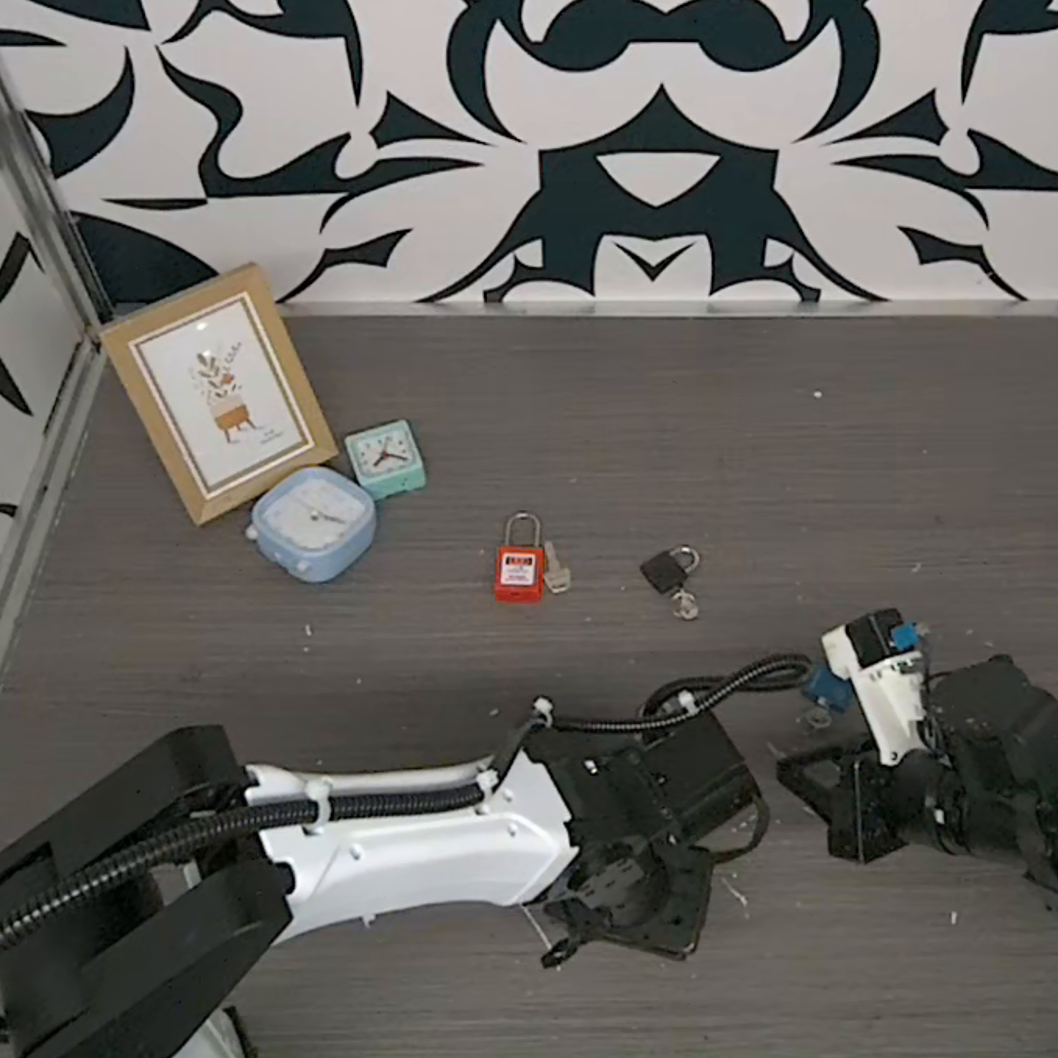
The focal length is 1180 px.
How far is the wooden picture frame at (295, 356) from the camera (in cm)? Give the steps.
Real size ≈ 19.0 cm
Opposite edges: (253, 259), (337, 453)
Size in pixels = sqrt((337 - 253)^2 + (453 - 259)^2) = 211 px
Depth = focal length * real size / size in pixels = 1180 * 19.0 / 211 = 106.3 cm
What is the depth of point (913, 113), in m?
1.109
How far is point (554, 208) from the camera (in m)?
1.186
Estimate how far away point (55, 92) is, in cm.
107.7
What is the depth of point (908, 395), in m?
1.175
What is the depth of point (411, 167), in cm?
115.1
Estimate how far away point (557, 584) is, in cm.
103.0
